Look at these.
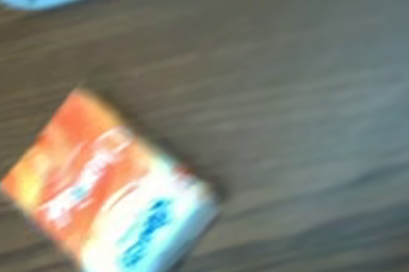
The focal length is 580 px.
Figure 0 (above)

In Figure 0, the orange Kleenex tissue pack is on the left.
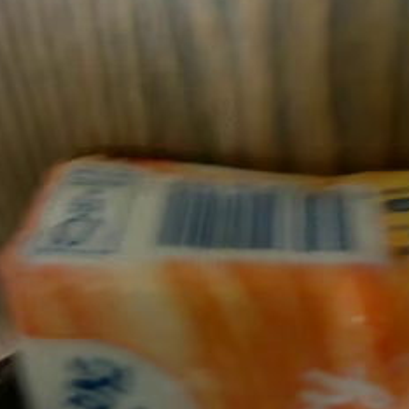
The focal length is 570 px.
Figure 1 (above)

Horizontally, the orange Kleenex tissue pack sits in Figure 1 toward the right.
